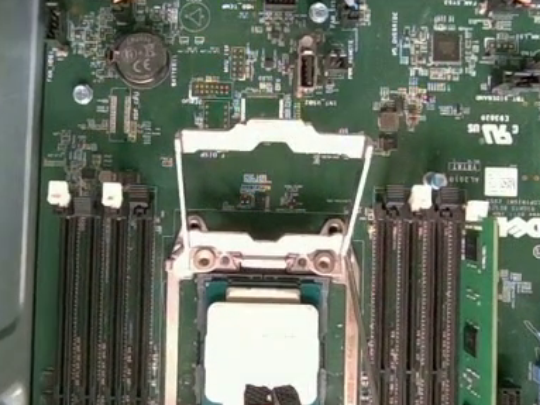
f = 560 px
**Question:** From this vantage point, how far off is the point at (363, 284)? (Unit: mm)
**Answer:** 225 millimeters

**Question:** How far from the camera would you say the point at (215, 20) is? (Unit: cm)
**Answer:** 22.3 centimeters

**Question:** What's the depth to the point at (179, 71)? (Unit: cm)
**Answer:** 22.2 centimeters

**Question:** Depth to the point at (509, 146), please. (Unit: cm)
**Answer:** 22.8 centimeters

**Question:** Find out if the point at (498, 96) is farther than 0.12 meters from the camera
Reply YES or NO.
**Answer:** YES

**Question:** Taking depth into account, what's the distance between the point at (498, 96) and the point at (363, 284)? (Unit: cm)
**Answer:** 9.4 centimeters

